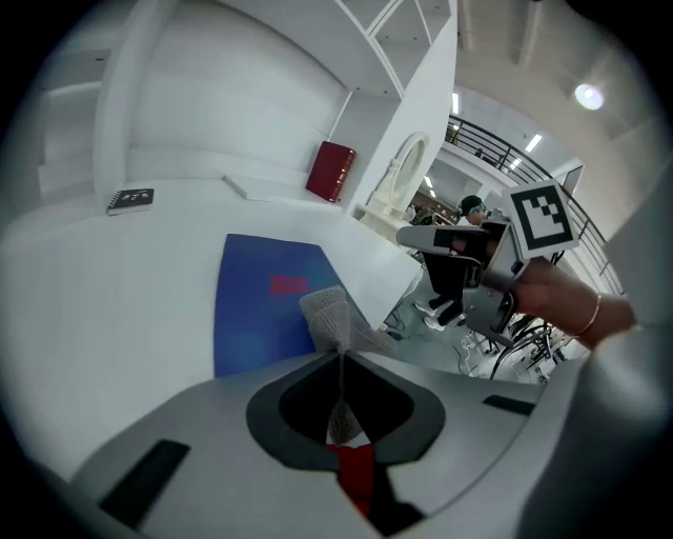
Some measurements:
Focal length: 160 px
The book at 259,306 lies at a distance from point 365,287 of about 15.9 cm.
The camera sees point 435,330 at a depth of 167.5 cm.
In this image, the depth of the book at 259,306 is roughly 13.6 cm.
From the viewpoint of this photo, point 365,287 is 24.5 cm away.
